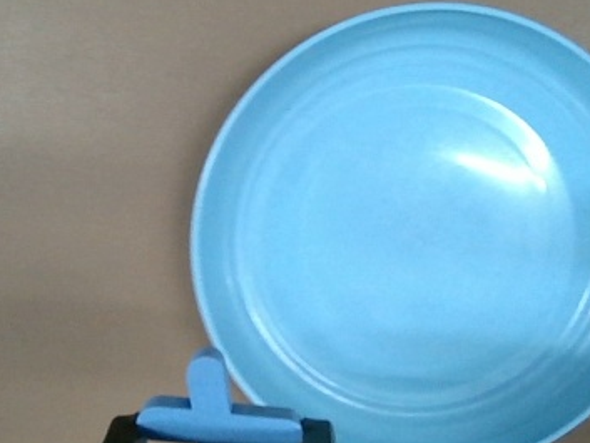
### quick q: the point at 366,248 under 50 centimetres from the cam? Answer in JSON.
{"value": true}

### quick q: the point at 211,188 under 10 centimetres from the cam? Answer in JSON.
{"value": false}

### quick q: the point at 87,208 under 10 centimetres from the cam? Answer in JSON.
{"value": false}

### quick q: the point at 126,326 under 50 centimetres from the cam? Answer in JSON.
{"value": true}

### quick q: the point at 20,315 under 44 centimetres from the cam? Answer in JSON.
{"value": true}

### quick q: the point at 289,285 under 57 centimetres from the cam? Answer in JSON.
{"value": true}

